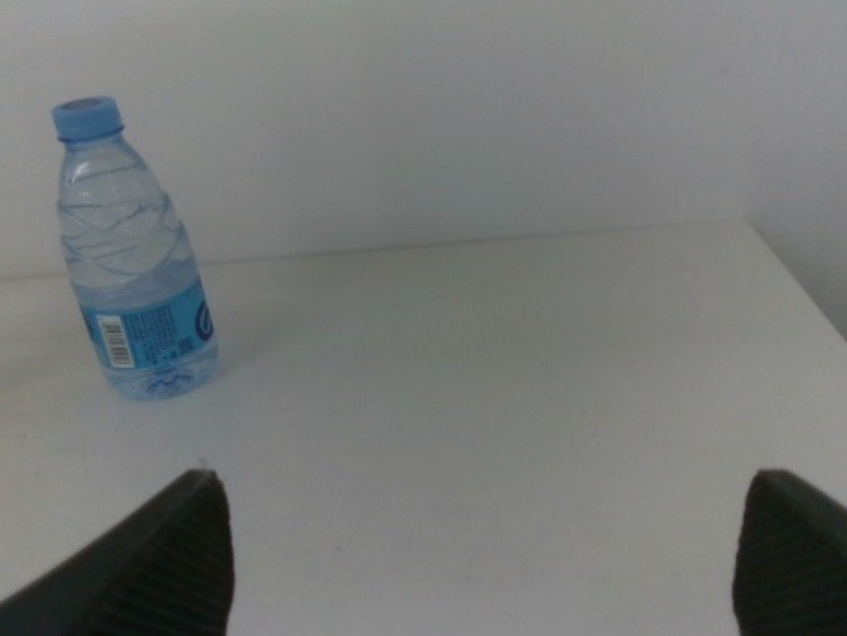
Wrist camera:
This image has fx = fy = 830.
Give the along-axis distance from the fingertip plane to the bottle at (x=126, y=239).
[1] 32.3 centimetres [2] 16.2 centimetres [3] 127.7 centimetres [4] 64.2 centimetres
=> [1]
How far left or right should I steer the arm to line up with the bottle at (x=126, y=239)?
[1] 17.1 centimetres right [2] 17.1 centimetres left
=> [2]
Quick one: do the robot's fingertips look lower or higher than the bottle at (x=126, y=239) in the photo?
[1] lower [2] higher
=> [1]
